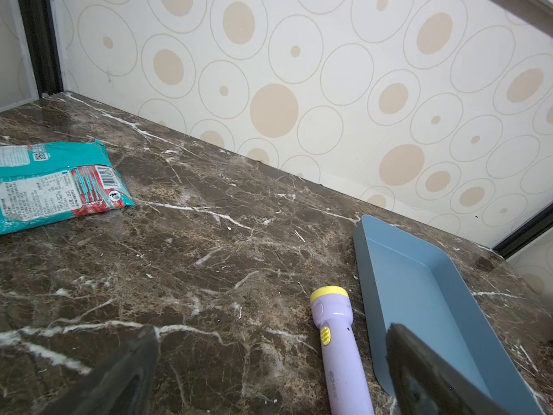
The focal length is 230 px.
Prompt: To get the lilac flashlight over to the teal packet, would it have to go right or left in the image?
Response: Left.

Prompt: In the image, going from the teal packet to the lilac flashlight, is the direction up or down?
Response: Down.

